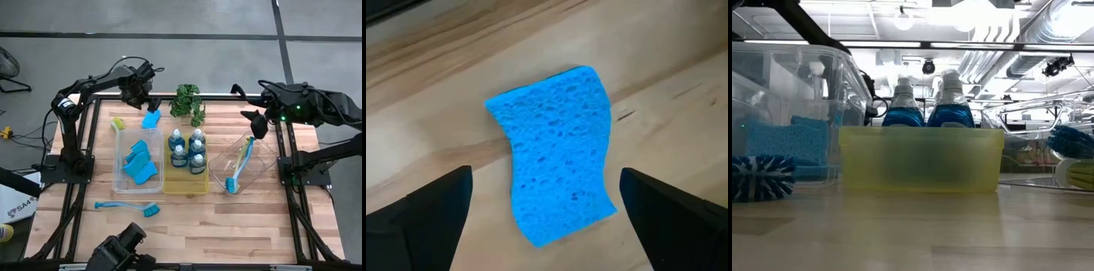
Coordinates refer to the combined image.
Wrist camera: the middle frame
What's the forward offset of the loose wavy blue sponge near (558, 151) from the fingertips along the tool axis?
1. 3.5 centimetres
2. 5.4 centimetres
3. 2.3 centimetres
1
